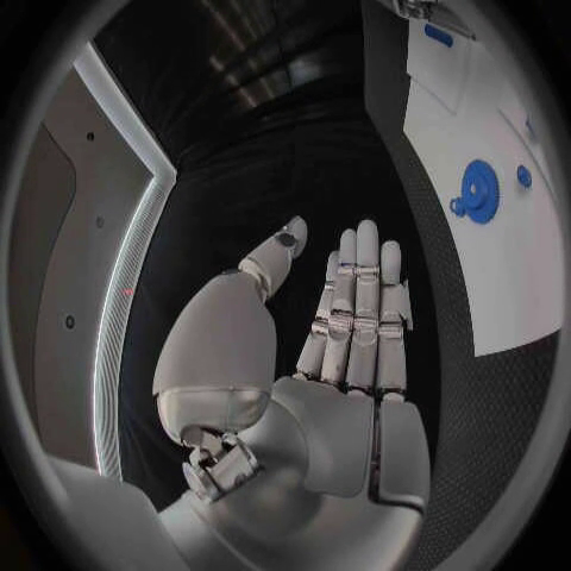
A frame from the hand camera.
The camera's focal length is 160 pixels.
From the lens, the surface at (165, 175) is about 137.2 cm away.
